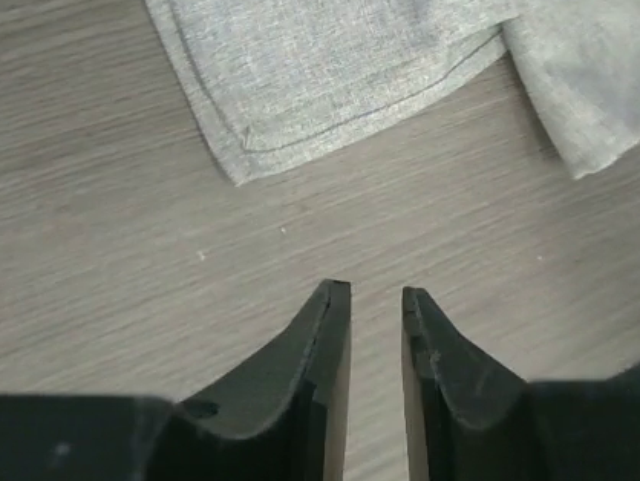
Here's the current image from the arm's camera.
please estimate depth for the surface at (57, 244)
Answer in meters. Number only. 0.231
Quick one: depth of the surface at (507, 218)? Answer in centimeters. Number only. 29.7
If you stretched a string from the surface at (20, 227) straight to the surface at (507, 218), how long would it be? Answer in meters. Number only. 0.214
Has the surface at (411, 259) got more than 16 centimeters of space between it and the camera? yes
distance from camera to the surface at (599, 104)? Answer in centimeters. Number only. 25.8
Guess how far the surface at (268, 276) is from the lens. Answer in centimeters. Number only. 26.4
